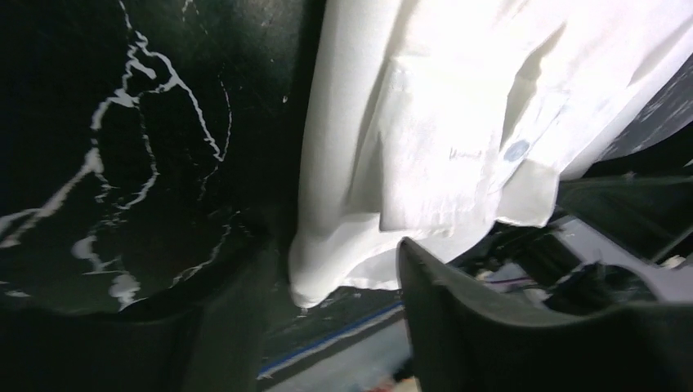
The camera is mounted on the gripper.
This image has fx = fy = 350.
Q: Give the straight-line distance between the white cloth near (472,90) and the tool tip. Measure in m. Answer in a sentence.
A: I'd put it at 0.079m.
